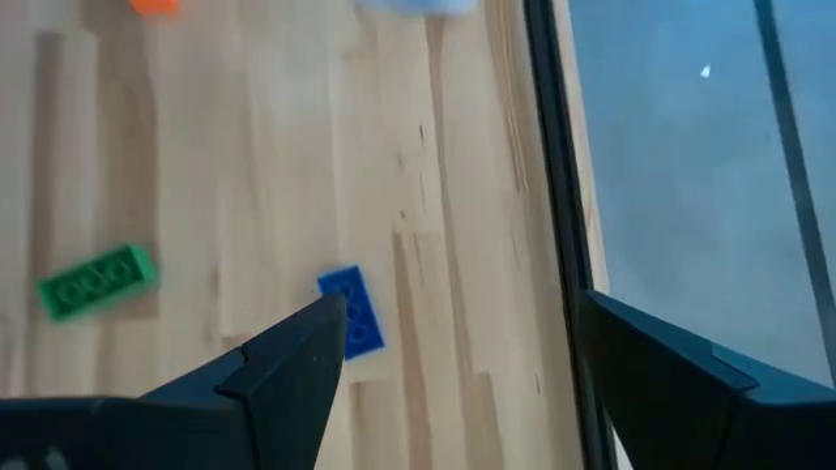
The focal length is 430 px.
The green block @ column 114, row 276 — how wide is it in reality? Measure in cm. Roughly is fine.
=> approximately 3 cm
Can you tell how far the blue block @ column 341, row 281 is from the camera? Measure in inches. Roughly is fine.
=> approximately 12 in
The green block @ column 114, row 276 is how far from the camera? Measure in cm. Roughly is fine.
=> approximately 29 cm
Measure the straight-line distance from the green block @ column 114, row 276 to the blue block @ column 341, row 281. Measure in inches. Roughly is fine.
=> approximately 6 in
